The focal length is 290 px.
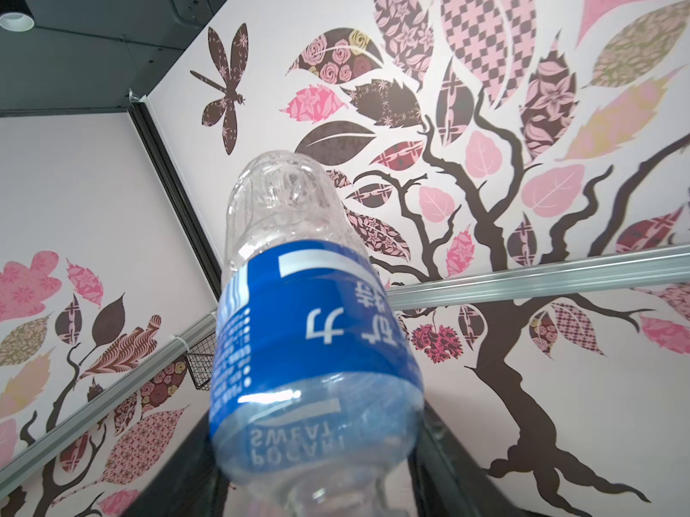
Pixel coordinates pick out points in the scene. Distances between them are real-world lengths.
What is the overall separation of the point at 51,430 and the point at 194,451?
61.1cm

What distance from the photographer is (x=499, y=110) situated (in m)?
0.367

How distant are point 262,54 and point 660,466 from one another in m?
0.825

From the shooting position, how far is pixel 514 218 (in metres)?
0.412

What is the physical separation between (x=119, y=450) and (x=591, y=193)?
834 mm

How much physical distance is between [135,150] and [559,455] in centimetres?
98.9

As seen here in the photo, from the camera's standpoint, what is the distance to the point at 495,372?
20.57 inches

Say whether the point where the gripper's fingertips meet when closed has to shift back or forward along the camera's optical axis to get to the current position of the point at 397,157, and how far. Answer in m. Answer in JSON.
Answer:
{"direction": "forward", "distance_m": 0.342}

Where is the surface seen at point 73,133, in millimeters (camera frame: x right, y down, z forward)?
(-542, -234, 517)

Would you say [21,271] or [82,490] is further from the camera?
[82,490]

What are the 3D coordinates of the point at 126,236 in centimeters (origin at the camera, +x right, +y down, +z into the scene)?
(-46.6, -4.3, 57.1)

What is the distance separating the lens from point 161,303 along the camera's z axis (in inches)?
24.06

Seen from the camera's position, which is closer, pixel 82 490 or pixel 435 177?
pixel 435 177

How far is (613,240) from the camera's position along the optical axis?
38.0 cm

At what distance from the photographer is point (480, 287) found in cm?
44.6

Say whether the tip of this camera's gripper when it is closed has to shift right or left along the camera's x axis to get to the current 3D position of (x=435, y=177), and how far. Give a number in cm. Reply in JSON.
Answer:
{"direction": "right", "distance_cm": 13.8}

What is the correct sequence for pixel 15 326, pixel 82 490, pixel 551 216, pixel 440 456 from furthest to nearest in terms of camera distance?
pixel 82 490 > pixel 15 326 > pixel 551 216 > pixel 440 456

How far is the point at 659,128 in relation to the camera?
0.324 meters

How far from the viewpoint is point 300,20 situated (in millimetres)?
412

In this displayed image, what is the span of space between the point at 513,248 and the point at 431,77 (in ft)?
0.805

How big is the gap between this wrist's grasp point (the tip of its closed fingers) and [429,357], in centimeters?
51.4

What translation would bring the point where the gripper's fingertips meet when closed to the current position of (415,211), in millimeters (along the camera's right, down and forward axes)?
(116, -116, 364)

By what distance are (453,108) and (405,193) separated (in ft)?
0.402

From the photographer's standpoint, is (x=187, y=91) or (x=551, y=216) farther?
(x=187, y=91)

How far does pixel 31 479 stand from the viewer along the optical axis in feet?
1.373

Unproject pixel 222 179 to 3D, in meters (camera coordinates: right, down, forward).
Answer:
(-0.270, -0.161, 0.602)

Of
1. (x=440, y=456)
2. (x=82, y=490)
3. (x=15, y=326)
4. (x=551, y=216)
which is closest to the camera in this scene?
(x=440, y=456)
